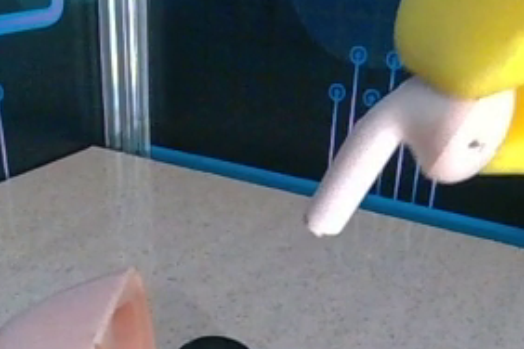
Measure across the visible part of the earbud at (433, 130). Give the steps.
Physical span ≈ 2.7 cm
Edge pixels: (323, 177), (513, 97)
Apparent span = sqrt((513 - 323)^2 + (177 - 97)^2) = 206 px
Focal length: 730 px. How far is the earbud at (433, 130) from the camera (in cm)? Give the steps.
Distance from the camera = focal length * physical span / apparent span = 730 * 2.7 / 206 = 9.6 cm
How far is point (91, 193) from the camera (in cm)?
70.0
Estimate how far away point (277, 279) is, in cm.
55.4
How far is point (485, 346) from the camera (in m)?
0.478
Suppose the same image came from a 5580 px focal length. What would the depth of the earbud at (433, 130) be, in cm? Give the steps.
Distance from the camera = focal length * physical span / apparent span = 5580 * 2.7 / 206 = 73.1 cm
